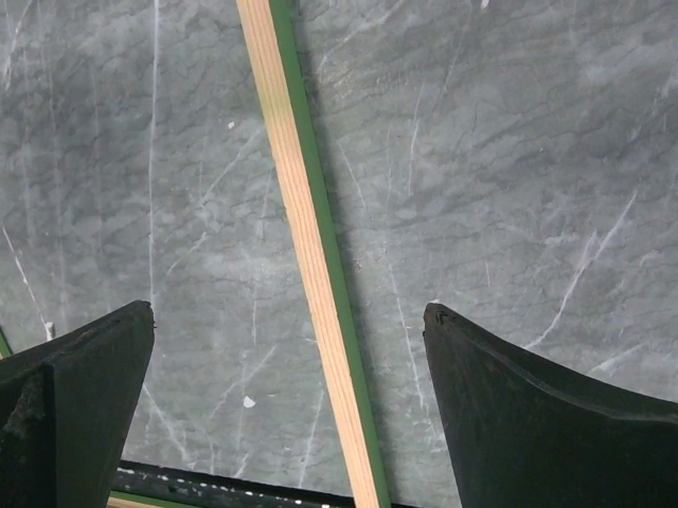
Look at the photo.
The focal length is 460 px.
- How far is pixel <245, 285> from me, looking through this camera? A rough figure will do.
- 11in
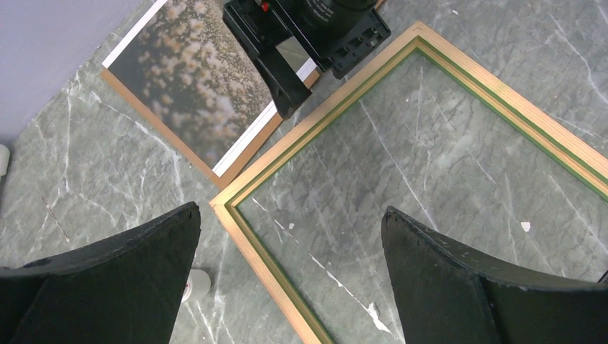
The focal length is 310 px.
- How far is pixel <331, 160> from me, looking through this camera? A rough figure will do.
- 15in
